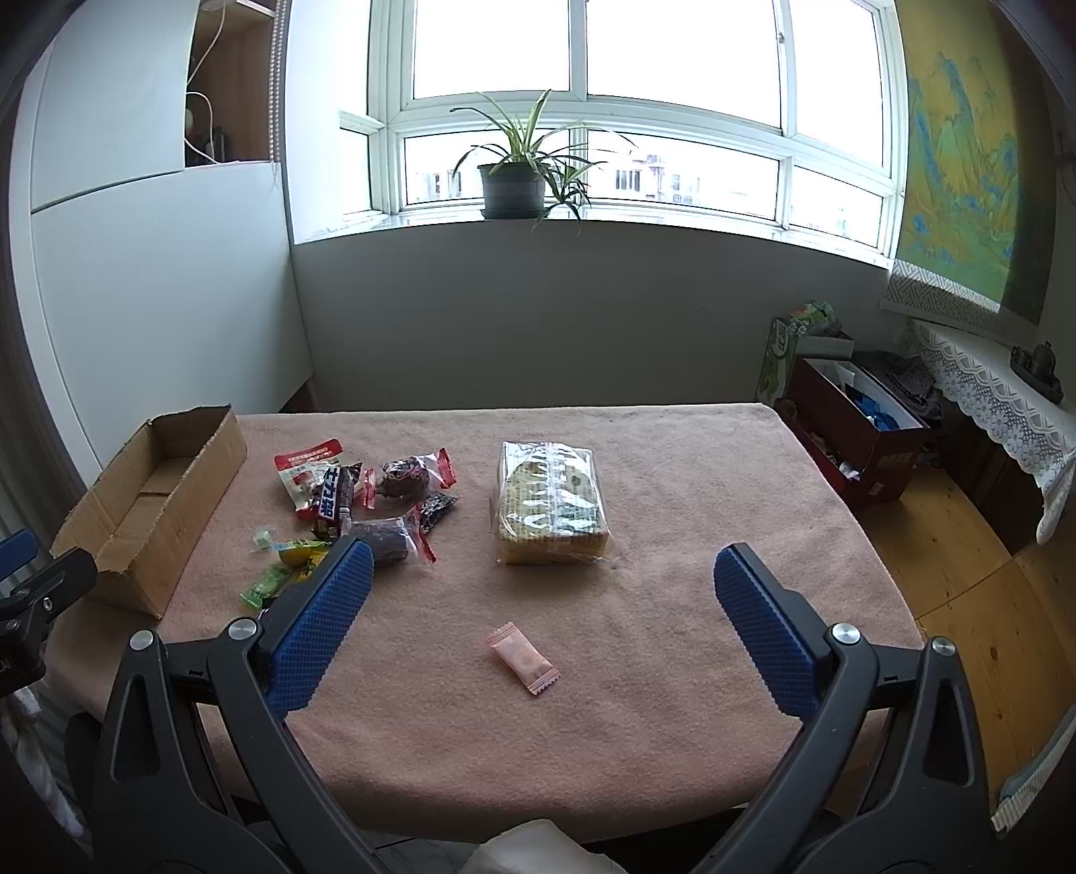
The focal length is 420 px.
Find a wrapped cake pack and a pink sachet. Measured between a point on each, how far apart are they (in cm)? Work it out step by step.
Wrapped cake pack: pixel (552, 501), depth ≈ 30.1 cm
Pink sachet: pixel (523, 658), depth ≈ 22.1 cm
Gap in the image plane ≈ 8.6 cm
Depth gap = 30.1 - 22.1 = 8.0 cm
Distance = √(gap in the image plane² + depth gap²) = √(8.6² + 8.0²) = 11.7 cm
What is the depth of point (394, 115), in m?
1.117
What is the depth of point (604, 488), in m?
0.365
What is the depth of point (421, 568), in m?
0.287
